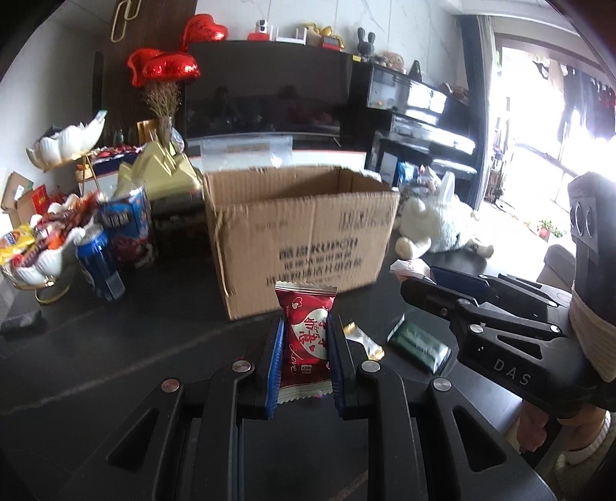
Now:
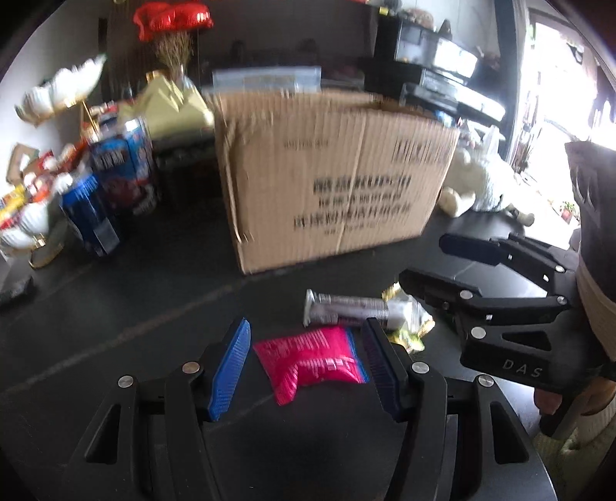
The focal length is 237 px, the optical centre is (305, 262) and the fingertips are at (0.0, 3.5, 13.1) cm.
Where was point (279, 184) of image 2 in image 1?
[254, 255]
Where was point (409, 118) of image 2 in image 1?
[351, 195]
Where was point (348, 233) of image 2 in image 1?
[309, 286]
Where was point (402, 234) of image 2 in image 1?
[357, 283]
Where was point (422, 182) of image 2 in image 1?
[368, 241]
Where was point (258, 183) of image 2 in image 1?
[239, 255]
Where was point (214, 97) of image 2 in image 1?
[204, 179]
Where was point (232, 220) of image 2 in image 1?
[221, 280]
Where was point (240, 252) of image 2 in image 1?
[228, 303]
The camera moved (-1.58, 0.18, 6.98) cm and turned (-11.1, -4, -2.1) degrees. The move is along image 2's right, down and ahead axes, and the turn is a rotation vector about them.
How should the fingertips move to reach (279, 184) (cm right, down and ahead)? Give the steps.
Same point in image 1: (254, 255)
Lens distortion: too large to triangulate
Depth by eye ≈ 16.8 cm
Right of the camera ≈ -1.9 cm
Down from the camera ≈ -5.7 cm
Offset = (right, down, depth) − fingertips = (-1.9, -5.7, 16.8) − (0.0, 3.5, 13.1) = (-1.9, -9.2, 3.7) cm
Between the fingers? no
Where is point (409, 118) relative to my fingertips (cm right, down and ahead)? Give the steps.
Same point in image 1: (351, 195)
Lens distortion: too large to triangulate
Depth by eye ≈ 15.5 cm
Right of the camera ≈ 8.6 cm
Down from the camera ≈ -11.8 cm
Offset = (right, down, depth) − fingertips = (8.6, -11.8, 15.5) − (0.0, 3.5, 13.1) = (8.6, -15.3, 2.4) cm
Between the fingers? no
